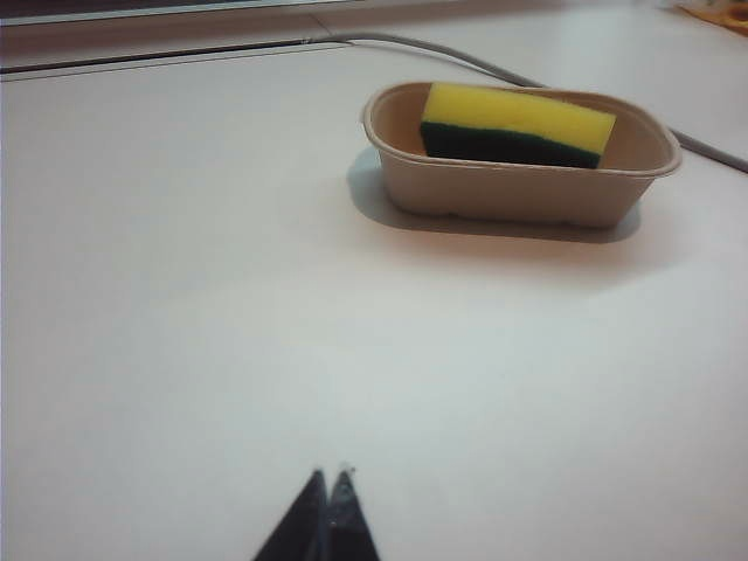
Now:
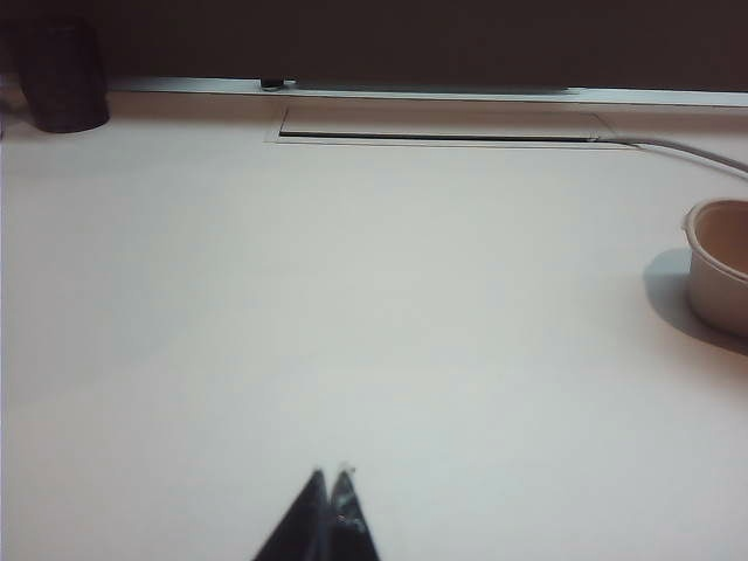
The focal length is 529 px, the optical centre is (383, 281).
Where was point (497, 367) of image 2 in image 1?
[191, 308]
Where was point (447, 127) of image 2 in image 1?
[144, 47]
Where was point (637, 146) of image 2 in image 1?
[351, 43]
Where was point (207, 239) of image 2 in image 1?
out of view
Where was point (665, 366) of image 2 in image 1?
[364, 262]
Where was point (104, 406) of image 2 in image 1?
out of view
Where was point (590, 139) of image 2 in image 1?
[304, 41]
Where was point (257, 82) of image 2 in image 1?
out of view
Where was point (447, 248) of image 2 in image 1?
[138, 186]
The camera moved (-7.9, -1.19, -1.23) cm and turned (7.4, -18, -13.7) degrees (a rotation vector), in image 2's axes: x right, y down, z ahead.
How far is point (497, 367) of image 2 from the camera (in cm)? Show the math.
In image 1: (191, 308)
Lens distortion: small
With the camera's turn undone = (191, 308) rotated by (-7.4, 18, 13.7) degrees = (354, 349)
Shift in x = 354 - 497 = -143 px
Pixels from centre = 354 - 383 = -29 px
Depth = (focal length · move right - pixels from centre · move ahead) / shift = (529 · (-7.9) - (-29) · (-1.23)) / (-143) = (-4179.1 - 35.67) / (-143) = -4214.77 / (-143) = 29.5 cm
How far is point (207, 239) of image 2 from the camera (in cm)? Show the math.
In image 1: out of view, so can't triangulate
Depth ≈ 39.8 cm
